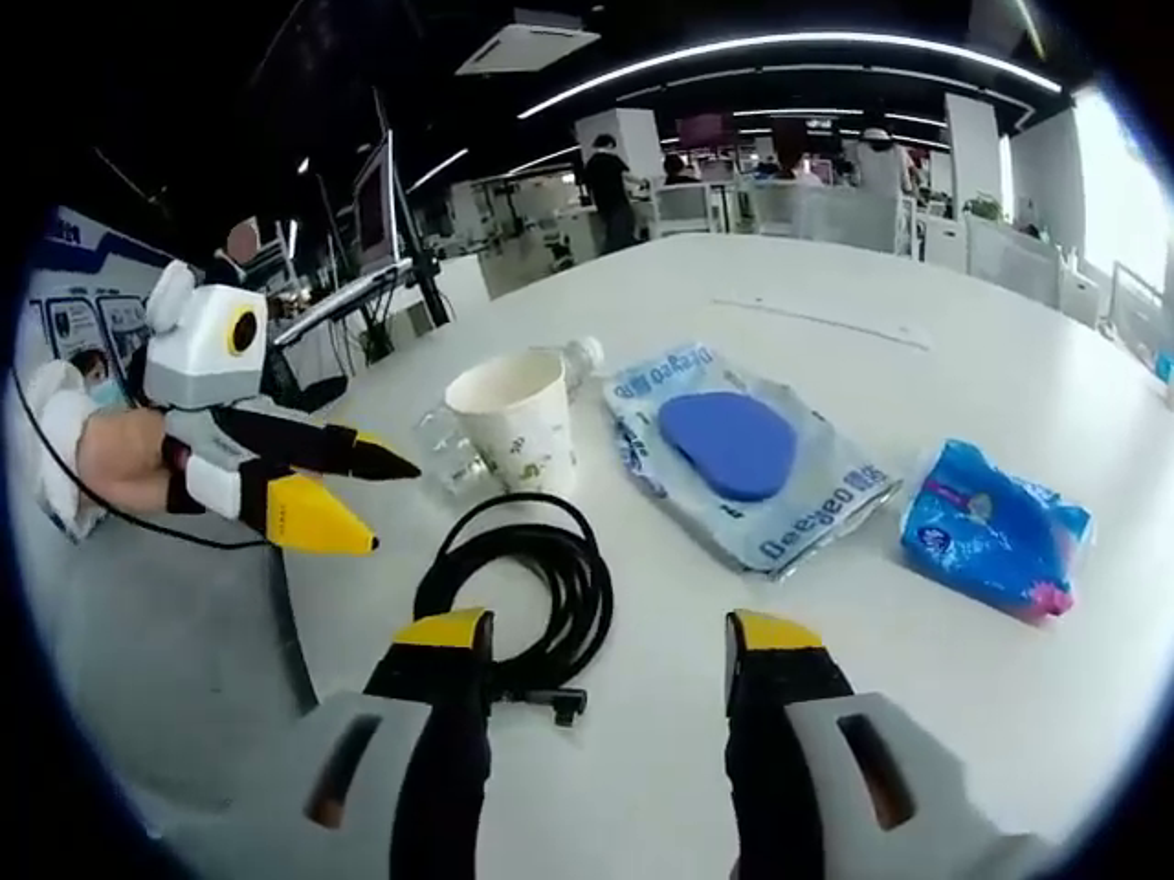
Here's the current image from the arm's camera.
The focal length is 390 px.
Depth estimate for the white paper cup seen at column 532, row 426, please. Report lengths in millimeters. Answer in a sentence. The white paper cup seen at column 532, row 426 lies at roughly 194 mm from the camera.
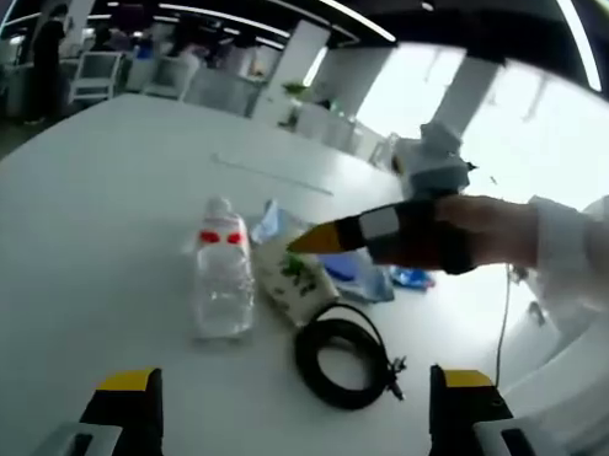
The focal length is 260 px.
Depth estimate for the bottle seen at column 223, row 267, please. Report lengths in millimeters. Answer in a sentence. The bottle seen at column 223, row 267 lies at roughly 222 mm from the camera.
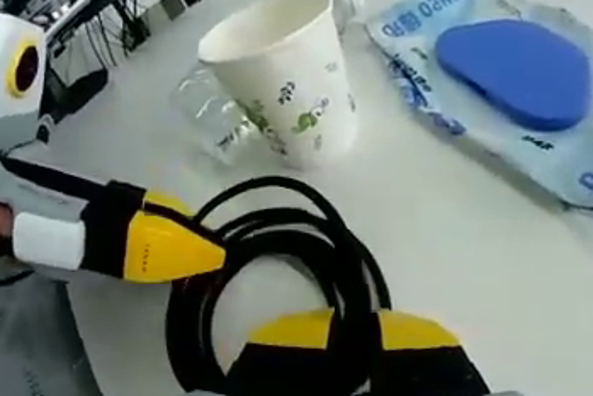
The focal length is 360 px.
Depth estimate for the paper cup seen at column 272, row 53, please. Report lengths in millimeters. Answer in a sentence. The paper cup seen at column 272, row 53 lies at roughly 138 mm from the camera.
